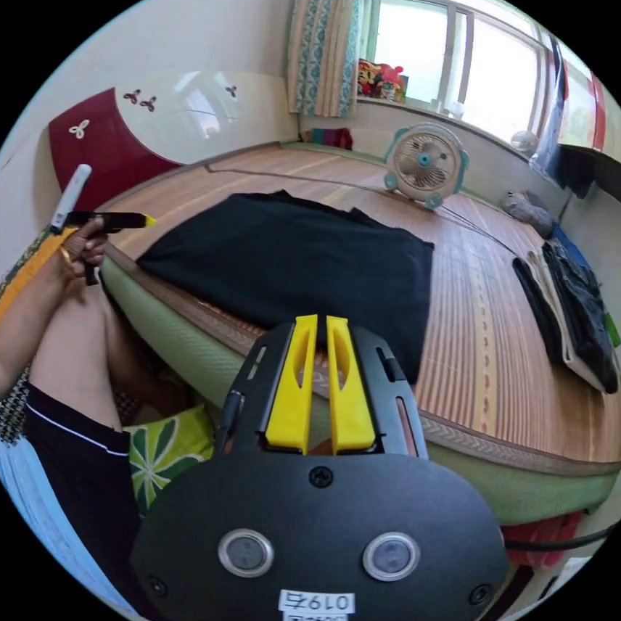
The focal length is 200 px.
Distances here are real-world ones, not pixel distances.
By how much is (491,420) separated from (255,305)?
1.955 ft

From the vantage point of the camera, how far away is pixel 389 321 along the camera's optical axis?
44.1 centimetres

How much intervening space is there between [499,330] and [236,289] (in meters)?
0.745

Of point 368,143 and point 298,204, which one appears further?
point 368,143

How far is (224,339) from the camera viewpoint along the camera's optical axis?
0.445m

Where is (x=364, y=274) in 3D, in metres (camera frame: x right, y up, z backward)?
(0.147, 0.099, -0.540)

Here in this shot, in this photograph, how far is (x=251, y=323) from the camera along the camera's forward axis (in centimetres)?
46.8

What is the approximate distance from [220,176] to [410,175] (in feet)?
4.303

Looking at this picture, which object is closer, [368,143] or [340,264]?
[340,264]

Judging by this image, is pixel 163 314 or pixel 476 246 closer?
pixel 163 314

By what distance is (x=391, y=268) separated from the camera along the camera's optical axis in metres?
0.559

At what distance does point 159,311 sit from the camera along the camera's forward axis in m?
0.509

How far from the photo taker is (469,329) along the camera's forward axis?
17.25 inches

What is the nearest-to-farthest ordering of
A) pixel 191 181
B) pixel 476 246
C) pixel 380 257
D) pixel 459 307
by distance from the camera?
pixel 459 307 → pixel 380 257 → pixel 476 246 → pixel 191 181

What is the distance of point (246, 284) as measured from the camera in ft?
1.691

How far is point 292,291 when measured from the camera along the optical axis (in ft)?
1.630

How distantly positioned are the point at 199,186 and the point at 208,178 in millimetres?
199

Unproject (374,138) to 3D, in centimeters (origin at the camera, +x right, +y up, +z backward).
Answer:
(76.2, 216.9, -195.0)

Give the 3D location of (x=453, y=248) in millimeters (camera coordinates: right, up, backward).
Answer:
(588, 264, -697)

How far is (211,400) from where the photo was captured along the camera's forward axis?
0.455m

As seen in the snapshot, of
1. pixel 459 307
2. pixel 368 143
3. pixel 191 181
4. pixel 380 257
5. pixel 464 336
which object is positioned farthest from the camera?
pixel 368 143

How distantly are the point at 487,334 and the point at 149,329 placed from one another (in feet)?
3.223

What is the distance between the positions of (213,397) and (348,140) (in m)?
3.038
